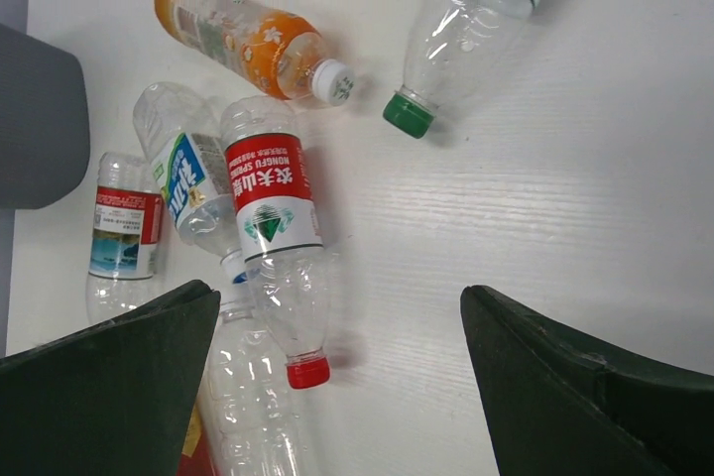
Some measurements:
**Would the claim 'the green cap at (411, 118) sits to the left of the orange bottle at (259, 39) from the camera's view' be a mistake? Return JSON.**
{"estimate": "yes"}

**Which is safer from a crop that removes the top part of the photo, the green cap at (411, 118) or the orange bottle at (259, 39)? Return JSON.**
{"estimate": "the green cap"}

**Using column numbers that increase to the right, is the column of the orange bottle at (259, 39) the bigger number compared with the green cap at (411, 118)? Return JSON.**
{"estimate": "no"}

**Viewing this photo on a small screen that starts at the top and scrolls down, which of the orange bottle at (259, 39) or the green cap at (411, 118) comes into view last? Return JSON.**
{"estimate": "the green cap"}

